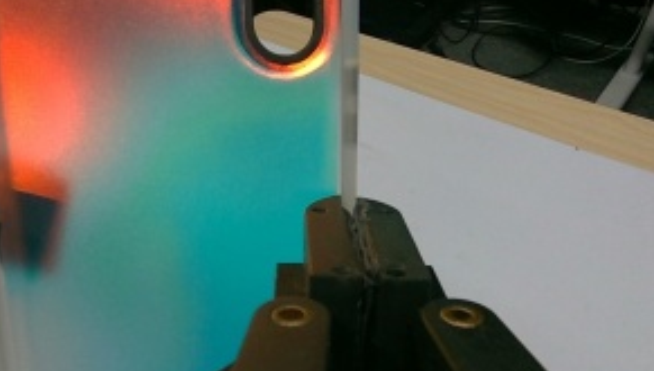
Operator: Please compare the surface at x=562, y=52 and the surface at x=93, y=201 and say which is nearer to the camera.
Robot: The surface at x=93, y=201
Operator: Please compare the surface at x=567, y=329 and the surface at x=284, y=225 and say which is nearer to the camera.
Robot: The surface at x=284, y=225
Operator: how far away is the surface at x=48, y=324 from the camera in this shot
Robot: 8.9 cm
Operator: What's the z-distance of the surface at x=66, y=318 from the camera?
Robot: 8.9 cm
